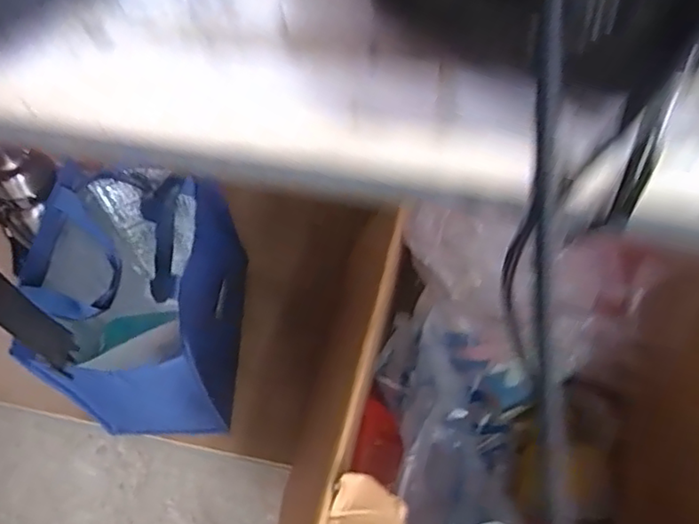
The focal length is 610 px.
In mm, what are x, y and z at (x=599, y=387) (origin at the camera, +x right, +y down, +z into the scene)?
(250, 126, 622)

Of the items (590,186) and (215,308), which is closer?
(590,186)

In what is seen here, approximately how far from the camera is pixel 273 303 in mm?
860

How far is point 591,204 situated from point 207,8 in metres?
0.169

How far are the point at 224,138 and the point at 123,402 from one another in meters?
0.473

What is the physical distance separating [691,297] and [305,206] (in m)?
0.459

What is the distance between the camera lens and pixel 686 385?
567 millimetres

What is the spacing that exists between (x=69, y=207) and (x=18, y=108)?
16.99 inches

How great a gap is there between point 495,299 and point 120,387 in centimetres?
38.6

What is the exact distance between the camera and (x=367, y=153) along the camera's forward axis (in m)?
0.216

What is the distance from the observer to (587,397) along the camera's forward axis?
24.89 inches

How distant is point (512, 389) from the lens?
68.7 cm

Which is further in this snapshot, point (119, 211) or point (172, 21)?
point (119, 211)

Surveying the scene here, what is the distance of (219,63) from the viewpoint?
0.237 meters

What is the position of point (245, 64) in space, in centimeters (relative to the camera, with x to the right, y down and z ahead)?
(-4.1, -7.7, 23.4)

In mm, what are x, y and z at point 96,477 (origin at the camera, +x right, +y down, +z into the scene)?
(-374, 318, 879)

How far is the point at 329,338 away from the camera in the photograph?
0.836 meters

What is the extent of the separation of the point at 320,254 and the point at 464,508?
39.3 cm

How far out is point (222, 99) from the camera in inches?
9.14

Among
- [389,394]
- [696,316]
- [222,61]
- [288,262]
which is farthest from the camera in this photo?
[288,262]

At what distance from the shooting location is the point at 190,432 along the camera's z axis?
28.55 inches

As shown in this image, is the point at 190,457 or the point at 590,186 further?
the point at 190,457

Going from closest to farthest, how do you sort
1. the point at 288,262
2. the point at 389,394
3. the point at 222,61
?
the point at 222,61 → the point at 389,394 → the point at 288,262
